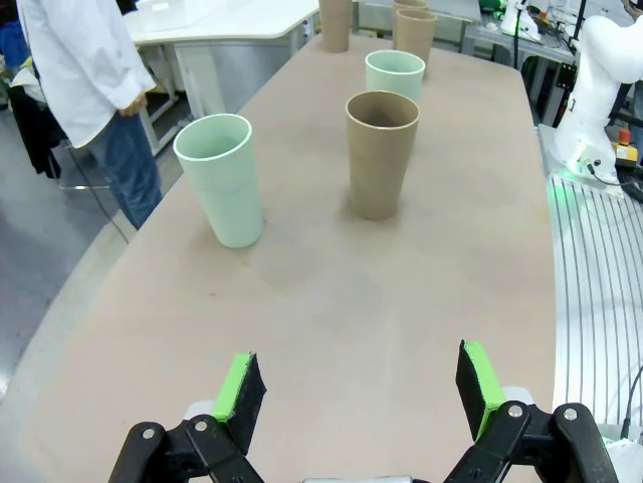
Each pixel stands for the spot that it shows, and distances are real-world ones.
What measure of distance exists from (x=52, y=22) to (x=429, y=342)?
104.3cm

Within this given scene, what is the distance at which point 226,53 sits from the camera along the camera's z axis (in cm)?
200.9

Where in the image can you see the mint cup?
(223, 180)

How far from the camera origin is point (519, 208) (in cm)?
51.9

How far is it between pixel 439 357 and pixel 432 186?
0.28m

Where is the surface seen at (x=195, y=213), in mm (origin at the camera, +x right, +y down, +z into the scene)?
(-192, -51, 528)

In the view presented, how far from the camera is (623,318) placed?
528 millimetres

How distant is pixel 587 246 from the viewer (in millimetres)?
639

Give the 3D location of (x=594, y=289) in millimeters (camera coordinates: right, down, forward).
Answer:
(535, 81, 574)

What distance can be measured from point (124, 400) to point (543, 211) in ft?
2.14

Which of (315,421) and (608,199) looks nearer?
(315,421)

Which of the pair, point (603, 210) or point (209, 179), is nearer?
point (209, 179)

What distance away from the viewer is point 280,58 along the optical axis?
104.58 inches

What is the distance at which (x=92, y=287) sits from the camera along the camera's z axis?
1542 mm

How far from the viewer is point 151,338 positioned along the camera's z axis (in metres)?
0.40

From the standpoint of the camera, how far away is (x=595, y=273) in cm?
59.6

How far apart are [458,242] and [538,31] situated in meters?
1.75

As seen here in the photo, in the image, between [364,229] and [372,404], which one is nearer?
[372,404]
